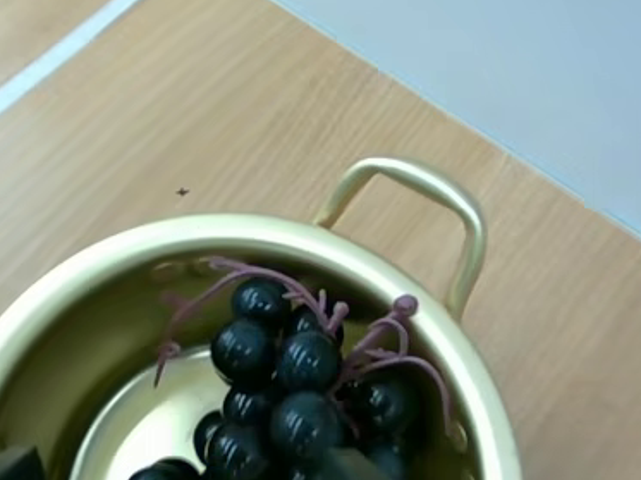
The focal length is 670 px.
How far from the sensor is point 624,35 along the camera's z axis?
1.200 ft

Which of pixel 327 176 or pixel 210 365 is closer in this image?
pixel 210 365

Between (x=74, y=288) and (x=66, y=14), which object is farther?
(x=66, y=14)

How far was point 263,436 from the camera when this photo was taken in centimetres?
18.3

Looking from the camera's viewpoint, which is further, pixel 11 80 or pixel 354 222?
pixel 11 80

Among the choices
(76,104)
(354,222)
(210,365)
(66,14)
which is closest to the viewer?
(210,365)

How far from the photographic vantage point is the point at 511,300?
0.289 m

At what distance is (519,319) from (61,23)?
26.9cm

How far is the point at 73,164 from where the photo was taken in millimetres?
305

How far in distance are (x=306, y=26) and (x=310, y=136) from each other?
70 millimetres

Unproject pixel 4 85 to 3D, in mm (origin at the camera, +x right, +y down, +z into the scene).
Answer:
(-157, -77, 323)

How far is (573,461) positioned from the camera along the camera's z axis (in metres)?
0.258

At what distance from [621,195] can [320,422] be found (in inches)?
8.14

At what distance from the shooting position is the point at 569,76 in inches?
13.80

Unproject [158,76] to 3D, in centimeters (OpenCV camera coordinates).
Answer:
(-8.1, -8.1, 33.3)

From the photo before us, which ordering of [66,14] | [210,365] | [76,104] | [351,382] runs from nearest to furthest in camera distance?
1. [351,382]
2. [210,365]
3. [76,104]
4. [66,14]

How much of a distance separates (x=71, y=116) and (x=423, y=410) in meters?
0.222

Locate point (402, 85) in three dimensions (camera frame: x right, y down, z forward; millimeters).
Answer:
(40, -75, 340)

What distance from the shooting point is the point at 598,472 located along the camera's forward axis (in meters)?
0.256

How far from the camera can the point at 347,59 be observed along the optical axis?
0.346 m

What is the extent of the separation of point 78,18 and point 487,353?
0.263 m

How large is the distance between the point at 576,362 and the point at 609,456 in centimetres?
3.9

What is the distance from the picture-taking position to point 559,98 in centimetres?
34.3
